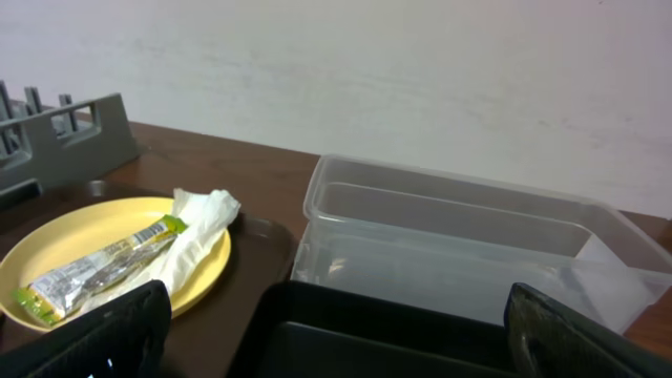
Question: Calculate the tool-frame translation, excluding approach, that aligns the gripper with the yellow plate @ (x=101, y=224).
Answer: left by 25.0 centimetres, then down by 11.5 centimetres

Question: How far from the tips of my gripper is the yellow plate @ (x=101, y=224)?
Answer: around 36.5 centimetres

